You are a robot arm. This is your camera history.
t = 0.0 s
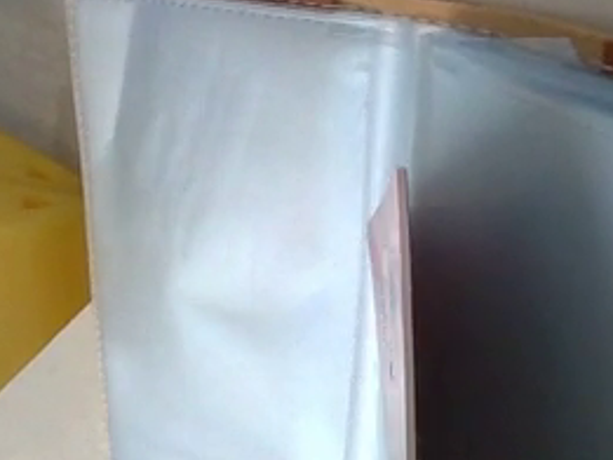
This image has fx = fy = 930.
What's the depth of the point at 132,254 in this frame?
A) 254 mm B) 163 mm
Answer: B)
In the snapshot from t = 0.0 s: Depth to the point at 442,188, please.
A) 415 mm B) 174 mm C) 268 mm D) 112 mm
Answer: D)
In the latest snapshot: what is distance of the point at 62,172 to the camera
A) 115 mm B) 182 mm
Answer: B)
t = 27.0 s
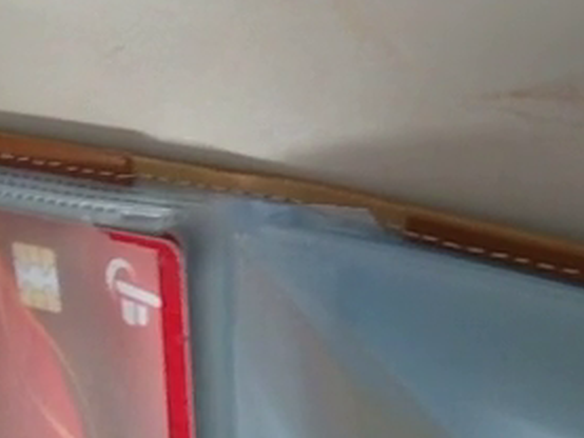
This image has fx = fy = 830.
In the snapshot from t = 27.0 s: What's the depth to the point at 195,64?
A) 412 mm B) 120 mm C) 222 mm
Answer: B)
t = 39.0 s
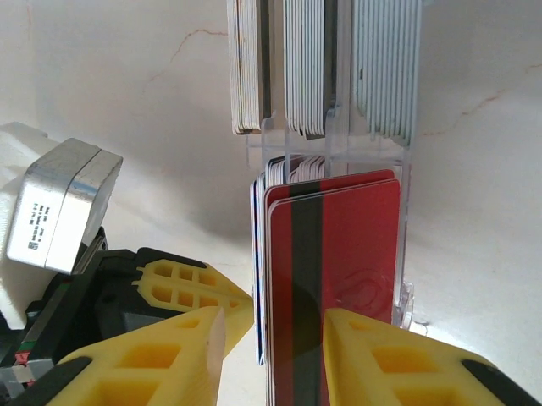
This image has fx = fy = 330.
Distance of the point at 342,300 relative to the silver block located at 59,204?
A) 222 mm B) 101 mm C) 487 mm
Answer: B)
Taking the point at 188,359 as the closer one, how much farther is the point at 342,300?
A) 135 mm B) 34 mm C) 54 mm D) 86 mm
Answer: B)
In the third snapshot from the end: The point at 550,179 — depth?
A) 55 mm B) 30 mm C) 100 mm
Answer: C)
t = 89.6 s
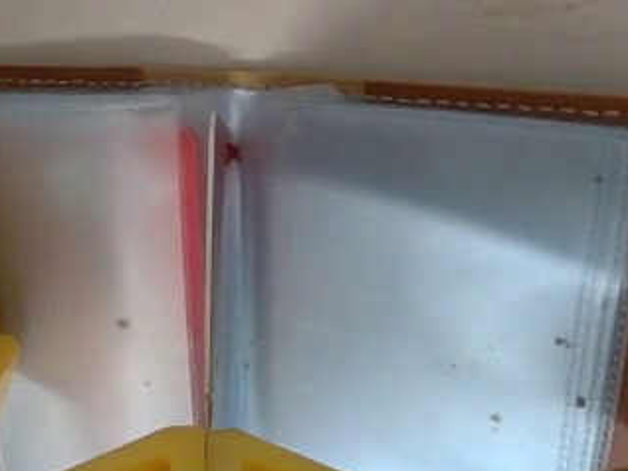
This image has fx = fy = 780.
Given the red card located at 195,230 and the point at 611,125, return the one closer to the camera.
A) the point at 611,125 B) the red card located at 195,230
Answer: A)
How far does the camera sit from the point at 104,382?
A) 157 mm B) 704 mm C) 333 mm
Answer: A)
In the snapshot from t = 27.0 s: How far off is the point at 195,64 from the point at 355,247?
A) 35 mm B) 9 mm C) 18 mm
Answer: A)
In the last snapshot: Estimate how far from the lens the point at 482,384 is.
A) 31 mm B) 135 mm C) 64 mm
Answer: B)
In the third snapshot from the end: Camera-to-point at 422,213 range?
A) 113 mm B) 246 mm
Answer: A)
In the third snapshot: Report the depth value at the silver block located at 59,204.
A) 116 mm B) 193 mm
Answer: A)
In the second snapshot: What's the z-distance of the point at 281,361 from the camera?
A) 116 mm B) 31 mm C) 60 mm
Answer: A)
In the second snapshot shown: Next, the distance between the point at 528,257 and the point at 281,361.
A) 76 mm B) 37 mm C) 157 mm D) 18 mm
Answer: B)
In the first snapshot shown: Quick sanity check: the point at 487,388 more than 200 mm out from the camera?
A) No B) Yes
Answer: A)
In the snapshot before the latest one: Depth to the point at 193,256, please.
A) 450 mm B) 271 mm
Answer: B)
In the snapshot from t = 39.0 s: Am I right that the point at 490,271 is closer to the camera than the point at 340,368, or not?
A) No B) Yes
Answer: A)
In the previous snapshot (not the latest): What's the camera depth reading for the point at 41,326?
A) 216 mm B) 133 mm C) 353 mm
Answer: B)
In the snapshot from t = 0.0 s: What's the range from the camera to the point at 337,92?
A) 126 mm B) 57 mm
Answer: A)
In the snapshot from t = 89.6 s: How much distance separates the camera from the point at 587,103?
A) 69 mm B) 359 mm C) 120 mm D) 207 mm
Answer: C)
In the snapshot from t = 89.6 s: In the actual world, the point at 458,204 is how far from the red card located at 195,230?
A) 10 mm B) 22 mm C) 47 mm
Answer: C)
